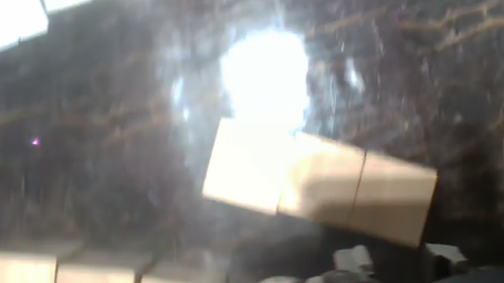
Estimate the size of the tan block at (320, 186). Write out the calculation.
Actual size ≈ 5.3 cm
Endpoints: (312, 219), (331, 142)
Size in the image = sqrt((331 - 312)^2 + (219 - 142)^2) = 79 px
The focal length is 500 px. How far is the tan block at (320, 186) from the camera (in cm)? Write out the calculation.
Distance = focal length * actual size / size in the image = 500 * 5.3 / 79 = 33.5 cm
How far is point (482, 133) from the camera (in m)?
0.381
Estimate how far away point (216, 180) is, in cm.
32.5
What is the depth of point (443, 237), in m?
0.381
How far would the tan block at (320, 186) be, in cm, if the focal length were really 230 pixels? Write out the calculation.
Distance = focal length * actual size / size in the image = 230 * 5.3 / 79 = 15.4 cm
